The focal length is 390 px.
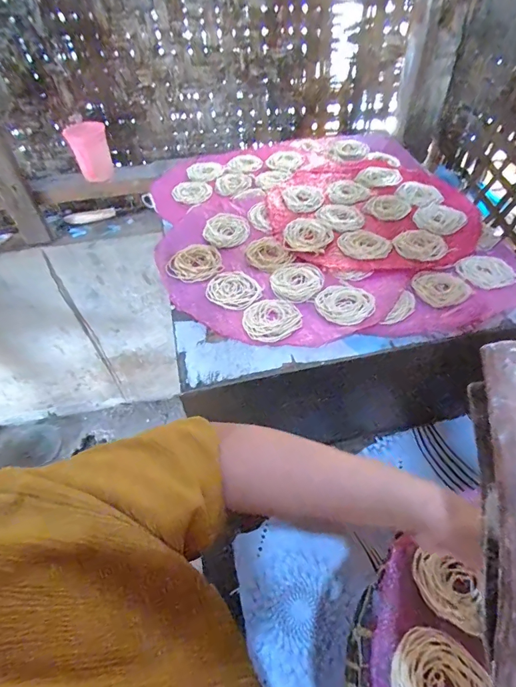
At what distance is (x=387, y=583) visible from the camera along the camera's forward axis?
35.5 centimetres

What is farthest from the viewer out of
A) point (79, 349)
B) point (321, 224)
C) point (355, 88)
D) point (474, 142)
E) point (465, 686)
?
point (79, 349)

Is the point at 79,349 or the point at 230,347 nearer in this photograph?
the point at 230,347

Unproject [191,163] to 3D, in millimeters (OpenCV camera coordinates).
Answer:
(-136, -370, 809)

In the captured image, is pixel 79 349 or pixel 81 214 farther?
pixel 79 349

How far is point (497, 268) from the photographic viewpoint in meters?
0.57

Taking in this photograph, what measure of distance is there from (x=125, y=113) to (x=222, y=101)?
0.23 meters

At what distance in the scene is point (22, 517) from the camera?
0.21 meters

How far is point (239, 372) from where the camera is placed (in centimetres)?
47.8

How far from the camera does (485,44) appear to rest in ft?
2.68

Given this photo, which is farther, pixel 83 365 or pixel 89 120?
pixel 83 365

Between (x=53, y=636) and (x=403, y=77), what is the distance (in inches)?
47.43

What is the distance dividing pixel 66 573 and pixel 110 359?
1.23 meters

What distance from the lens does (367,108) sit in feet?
3.34

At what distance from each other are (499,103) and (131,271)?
96.1 cm

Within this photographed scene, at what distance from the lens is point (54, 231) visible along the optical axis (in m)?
1.04

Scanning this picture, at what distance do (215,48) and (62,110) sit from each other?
38.6 cm

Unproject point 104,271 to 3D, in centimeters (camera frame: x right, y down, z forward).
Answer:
(-43.6, -20.3, 111.8)

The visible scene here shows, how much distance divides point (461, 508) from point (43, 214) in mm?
1124

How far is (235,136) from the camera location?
1015 mm

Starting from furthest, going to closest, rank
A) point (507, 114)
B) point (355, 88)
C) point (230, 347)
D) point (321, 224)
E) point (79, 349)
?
point (79, 349)
point (355, 88)
point (507, 114)
point (321, 224)
point (230, 347)

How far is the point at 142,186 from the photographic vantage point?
3.272 ft

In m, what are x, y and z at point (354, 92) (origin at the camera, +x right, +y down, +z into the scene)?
(0.241, -0.628, 0.986)
